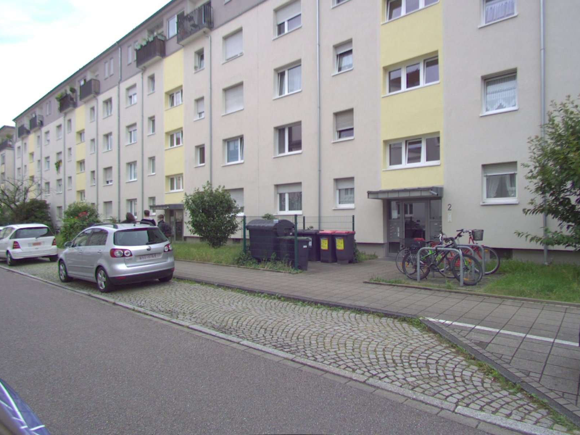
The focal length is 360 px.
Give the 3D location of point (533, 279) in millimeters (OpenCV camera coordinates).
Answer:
(5272, 1305, 7770)

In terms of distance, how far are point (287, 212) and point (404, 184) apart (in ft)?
19.5

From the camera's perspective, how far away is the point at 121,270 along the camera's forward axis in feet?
27.1

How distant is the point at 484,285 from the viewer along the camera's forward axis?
7.63 metres

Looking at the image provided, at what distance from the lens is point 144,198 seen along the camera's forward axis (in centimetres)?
2571

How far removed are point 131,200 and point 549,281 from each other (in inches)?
1032

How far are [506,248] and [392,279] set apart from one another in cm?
465

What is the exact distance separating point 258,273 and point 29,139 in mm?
47899

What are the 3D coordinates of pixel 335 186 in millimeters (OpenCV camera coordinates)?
(1934, -1287, 15165)

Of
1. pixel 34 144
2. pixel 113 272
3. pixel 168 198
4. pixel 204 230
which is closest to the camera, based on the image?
pixel 113 272

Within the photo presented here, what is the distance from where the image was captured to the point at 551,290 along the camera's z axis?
6.44 meters

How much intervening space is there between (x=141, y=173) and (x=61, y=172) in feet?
56.5

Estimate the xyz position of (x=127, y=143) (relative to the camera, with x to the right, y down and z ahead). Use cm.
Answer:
(-1246, -552, 2785)

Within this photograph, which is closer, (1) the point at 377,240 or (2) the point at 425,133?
(2) the point at 425,133

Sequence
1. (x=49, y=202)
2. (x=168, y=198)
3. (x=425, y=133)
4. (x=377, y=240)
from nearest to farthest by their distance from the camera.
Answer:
(x=425, y=133)
(x=377, y=240)
(x=168, y=198)
(x=49, y=202)

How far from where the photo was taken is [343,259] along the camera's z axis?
11610 mm

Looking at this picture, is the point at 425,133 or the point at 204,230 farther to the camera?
the point at 204,230

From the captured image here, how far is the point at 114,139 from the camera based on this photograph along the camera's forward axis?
29111 mm

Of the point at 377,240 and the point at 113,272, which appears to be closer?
the point at 113,272

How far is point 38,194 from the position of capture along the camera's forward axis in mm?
42760

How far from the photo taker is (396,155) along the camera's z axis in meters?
14.5

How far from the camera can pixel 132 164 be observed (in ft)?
89.9

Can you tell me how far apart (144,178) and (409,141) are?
19.3m
